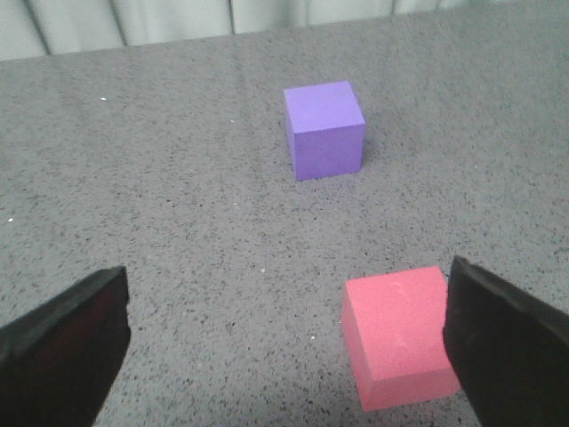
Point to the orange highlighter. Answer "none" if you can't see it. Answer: none
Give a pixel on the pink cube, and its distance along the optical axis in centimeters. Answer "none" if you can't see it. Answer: [400, 338], 24.7 centimetres
